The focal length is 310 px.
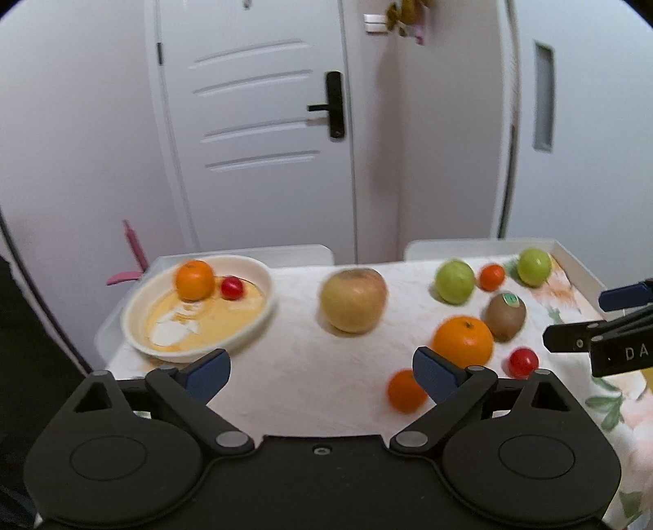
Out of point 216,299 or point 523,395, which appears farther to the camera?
point 216,299

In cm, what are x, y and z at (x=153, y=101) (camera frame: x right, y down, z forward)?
(-73.5, -78.6, 99.7)

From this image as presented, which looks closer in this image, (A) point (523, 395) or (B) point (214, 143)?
(A) point (523, 395)

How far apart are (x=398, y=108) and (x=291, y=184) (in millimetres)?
554

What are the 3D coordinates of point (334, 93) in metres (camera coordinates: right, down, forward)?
(0.045, -0.727, 1.011)

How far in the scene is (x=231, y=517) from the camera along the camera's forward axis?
0.039 metres

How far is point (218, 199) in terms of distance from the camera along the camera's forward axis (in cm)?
128.2

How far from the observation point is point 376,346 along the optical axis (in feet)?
1.025

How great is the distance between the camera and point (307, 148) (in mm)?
1156

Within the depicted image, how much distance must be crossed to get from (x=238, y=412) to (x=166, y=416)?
198mm

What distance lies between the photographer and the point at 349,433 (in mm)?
231

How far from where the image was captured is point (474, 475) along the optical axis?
0.045 meters

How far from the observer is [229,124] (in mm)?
1097

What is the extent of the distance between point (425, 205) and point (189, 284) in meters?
0.756

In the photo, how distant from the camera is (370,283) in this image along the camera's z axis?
0.306m

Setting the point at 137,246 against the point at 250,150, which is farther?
the point at 250,150

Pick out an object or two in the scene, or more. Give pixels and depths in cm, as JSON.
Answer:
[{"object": "bowl", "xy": [260, 281], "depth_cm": 40.1}]

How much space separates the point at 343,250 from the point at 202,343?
114.6 cm
